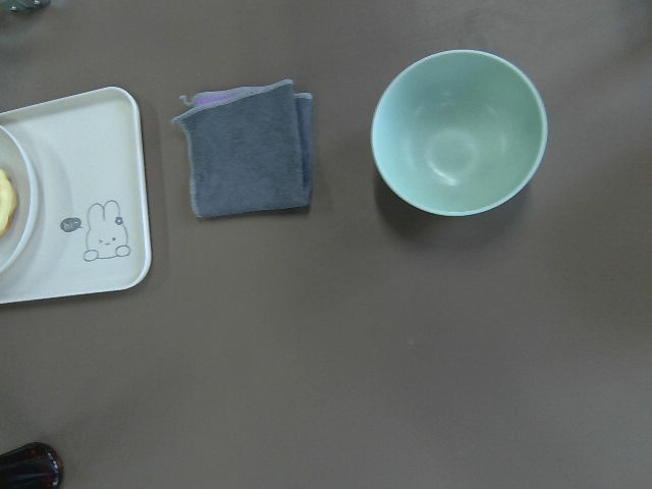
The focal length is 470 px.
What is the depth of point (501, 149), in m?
0.41
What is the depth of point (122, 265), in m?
0.51
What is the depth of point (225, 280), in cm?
48.0
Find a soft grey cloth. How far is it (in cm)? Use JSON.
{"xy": [248, 132], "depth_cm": 47.5}
